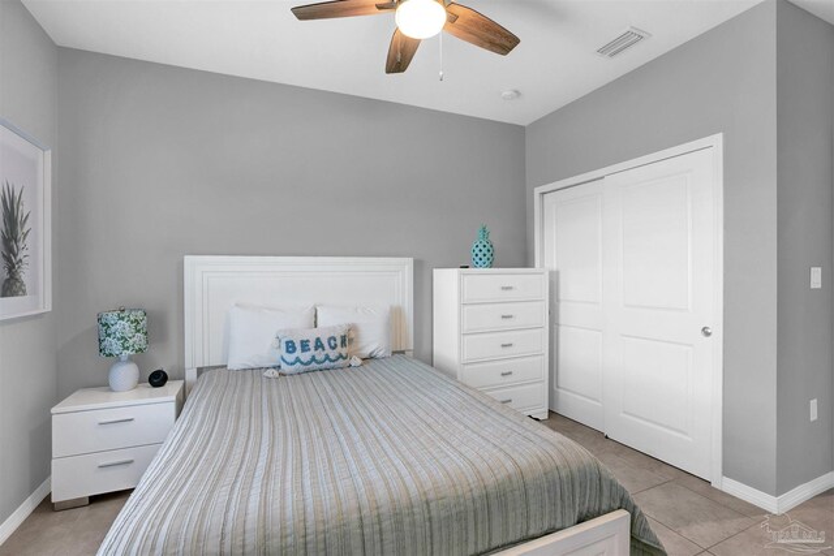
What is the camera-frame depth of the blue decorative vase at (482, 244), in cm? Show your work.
Opposite edges: (483, 225), (483, 268)
Real size across the line of sight: about 35.1 cm
Apparent size = 268 - 225 = 43 px
Focal length: about 400 px
Depth = focal length * real size / apparent size = 400 * 35.1 / 43 = 326.5 cm
